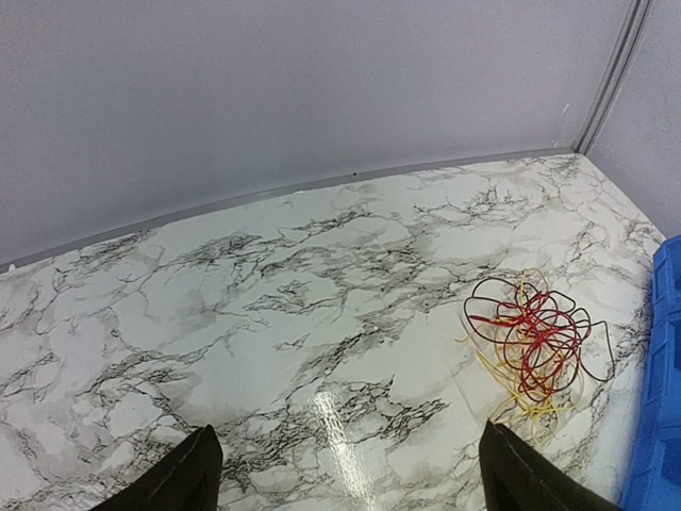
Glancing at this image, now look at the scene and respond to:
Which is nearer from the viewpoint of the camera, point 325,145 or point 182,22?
point 182,22

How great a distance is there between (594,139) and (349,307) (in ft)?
2.240

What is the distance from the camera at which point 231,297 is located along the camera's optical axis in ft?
1.193

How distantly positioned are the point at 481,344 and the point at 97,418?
389 millimetres

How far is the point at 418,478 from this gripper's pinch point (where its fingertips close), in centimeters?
21.6

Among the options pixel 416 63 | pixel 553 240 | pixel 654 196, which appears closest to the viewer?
pixel 416 63

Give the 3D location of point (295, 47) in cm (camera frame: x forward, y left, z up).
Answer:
(35.3, 5.8, 24.3)

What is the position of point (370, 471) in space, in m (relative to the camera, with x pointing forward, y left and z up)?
(0.262, -0.019, -0.171)

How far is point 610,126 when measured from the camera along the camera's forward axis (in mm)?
587

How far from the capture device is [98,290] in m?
0.355

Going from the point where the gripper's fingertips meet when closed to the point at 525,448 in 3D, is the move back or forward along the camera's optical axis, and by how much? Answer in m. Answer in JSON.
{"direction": "back", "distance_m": 0.019}

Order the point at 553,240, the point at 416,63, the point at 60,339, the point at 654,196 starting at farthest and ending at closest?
the point at 654,196
the point at 553,240
the point at 416,63
the point at 60,339

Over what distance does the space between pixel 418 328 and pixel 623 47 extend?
686mm

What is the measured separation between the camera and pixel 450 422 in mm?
291

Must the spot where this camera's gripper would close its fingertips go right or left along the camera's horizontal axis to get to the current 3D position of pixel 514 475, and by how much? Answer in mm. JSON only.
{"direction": "right", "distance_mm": 39}

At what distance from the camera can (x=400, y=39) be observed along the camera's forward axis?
38.6cm

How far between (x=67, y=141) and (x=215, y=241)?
0.746 ft

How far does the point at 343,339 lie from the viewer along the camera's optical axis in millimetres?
341

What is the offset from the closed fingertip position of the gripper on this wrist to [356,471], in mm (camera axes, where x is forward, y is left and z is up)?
(169, -7, -118)

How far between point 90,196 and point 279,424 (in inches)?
14.56

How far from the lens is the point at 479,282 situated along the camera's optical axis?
394 mm

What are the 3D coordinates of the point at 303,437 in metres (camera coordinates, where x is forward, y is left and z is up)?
(0.279, 0.037, -0.147)

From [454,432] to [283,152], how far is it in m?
0.387

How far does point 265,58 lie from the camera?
351 mm

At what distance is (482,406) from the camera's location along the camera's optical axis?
30.1 centimetres

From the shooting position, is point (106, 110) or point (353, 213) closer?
point (106, 110)

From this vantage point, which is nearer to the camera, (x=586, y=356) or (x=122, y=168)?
(x=586, y=356)
